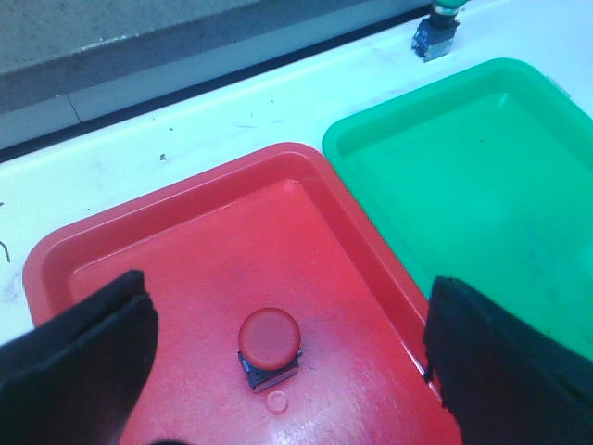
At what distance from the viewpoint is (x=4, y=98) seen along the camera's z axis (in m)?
0.375

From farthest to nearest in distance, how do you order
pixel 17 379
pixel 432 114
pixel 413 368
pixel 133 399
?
pixel 432 114
pixel 413 368
pixel 133 399
pixel 17 379

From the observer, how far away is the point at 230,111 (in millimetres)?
475

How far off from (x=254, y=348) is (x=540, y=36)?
51.6 centimetres

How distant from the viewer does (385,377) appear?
13.30 inches

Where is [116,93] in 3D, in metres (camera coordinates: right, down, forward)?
(-0.173, -0.104, 0.438)

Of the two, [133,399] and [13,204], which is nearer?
[133,399]

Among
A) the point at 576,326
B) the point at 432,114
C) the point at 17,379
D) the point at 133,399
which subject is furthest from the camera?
the point at 432,114

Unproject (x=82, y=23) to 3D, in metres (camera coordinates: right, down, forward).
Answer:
(-0.184, -0.152, 0.392)

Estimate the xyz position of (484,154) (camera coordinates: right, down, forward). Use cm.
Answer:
(18.6, -4.7, 45.5)

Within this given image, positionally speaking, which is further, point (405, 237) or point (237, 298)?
point (405, 237)

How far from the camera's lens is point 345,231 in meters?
0.388

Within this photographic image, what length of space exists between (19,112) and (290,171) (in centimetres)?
24.3

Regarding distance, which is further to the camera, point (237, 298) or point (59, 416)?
point (237, 298)

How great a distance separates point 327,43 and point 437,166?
205 mm

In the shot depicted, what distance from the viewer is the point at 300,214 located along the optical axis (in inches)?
16.16

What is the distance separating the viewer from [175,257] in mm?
383

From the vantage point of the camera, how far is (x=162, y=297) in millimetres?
364

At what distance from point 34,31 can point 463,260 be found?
41.2 centimetres

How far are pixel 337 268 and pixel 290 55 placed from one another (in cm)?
26.6

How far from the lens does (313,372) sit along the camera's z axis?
33.8cm

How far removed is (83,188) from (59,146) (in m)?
0.060

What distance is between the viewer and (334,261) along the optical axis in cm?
38.7
